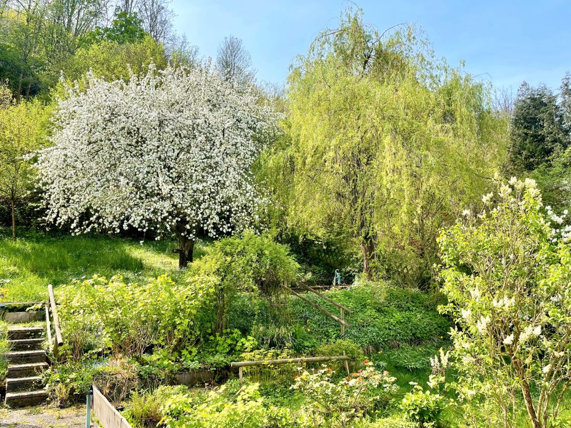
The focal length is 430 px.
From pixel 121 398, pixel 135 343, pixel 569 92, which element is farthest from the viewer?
pixel 569 92

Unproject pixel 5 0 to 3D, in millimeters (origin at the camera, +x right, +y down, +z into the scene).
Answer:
(-18611, -14190, 28453)

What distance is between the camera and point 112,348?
7234mm

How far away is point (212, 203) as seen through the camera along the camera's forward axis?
12.0 meters

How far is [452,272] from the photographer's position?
5.47 metres

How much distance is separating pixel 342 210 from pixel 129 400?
7.41 m

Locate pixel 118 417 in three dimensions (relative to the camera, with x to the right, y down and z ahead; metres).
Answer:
(-1.47, 1.78, 3.76)

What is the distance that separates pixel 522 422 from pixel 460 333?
343 cm

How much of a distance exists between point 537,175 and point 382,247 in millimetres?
6872

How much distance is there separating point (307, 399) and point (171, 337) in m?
3.43

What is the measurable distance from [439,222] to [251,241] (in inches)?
196

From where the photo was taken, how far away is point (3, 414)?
6.03 m

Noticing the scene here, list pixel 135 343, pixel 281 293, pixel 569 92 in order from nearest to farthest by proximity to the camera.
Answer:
pixel 135 343 < pixel 281 293 < pixel 569 92

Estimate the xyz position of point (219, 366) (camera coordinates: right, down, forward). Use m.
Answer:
(-1.21, 2.80, 7.88)

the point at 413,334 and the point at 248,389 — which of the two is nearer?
the point at 248,389

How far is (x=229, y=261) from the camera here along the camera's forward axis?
8.77 m

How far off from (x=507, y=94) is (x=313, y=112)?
30157mm

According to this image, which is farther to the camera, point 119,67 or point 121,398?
point 119,67

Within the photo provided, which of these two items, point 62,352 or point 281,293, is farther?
point 281,293

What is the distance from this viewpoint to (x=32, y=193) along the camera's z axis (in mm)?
16422

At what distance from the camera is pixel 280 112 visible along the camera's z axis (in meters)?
14.9

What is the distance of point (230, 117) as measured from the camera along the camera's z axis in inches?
509

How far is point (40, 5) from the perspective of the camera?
2922 centimetres
